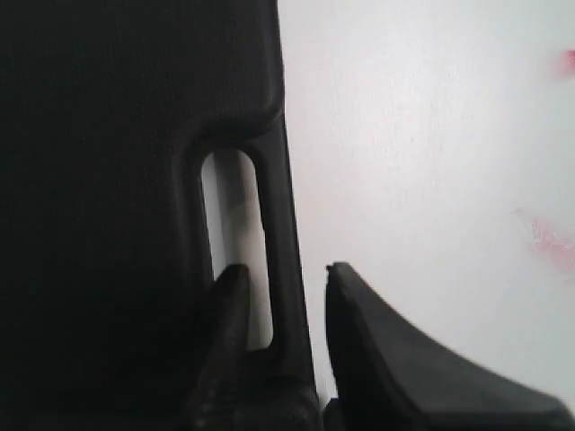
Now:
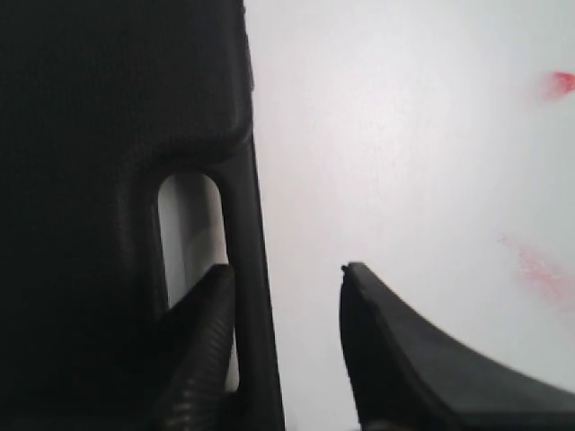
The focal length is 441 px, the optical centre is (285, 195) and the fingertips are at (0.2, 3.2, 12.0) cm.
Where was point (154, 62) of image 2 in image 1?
[199, 50]
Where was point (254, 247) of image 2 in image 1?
[285, 210]
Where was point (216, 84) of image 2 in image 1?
[253, 68]
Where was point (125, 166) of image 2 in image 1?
[174, 146]
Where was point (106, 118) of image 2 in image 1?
[159, 100]
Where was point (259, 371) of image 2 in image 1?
[289, 324]
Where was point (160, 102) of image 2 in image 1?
[204, 85]
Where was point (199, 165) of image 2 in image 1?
[236, 142]
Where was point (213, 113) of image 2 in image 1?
[250, 93]
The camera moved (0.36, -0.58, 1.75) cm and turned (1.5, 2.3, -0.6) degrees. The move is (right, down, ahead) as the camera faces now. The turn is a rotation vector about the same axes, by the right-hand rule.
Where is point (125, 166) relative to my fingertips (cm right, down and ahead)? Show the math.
In image 1: (174, 146)
Lens distortion: small
With the camera's turn undone = (174, 146) rotated by (-1.5, -2.3, 0.6) degrees = (156, 156)
Shift in x = 156 − 125 = 31 px
Pixels from centre = 156 − 285 = -129 px
Depth = (focal length × move right − pixels from centre × move ahead) / shift = (441 × 0.36 − (-129) × 1.75) / 31 = (158.76 − (-225.75)) / 31 = 384.51 / 31 = 12.4 cm
Right of the camera = (x − centre x) × depth / focal length = (125 − 285) × 12.4 / 441 = -4.5 cm
Down from the camera = (y − centre y) × depth / focal length = (166 − 195) × 12.4 / 441 = -0.8 cm
Offset = (right, down, depth) − fingertips = (-4.5, -0.8, 12.4) − (0.2, 3.2, 12.0) = (-4.7, -4.0, 0.4) cm
Would the fingertips close on that exact spot? no
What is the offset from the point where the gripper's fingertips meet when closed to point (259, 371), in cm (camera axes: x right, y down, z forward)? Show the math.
In image 1: (289, 324)
Lens distortion: small
With the camera's turn undone = (289, 324) rotated by (-1.5, -2.3, 0.6) degrees = (270, 337)
Shift in y = 337 − 371 = -34 px
Pixels from centre = 337 − 195 = 142 px
Depth = (focal length × move down − pixels from centre × move ahead) / shift = (441 × (-0.58) − 142 × 1.75) / (-34) = (-255.78 − 248.5) / (-34) = -504.28 / (-34) = 14.8 cm
Right of the camera = (x − centre x) × depth / focal length = (259 − 285) × 14.8 / 441 = -0.9 cm
Down from the camera = (y − centre y) × depth / focal length = (371 − 195) × 14.8 / 441 = 5.9 cm
Offset = (right, down, depth) − fingertips = (-0.9, 5.9, 14.8) − (0.2, 3.2, 12.0) = (-1.1, 2.7, 2.8) cm
Would the fingertips close on that exact spot? no
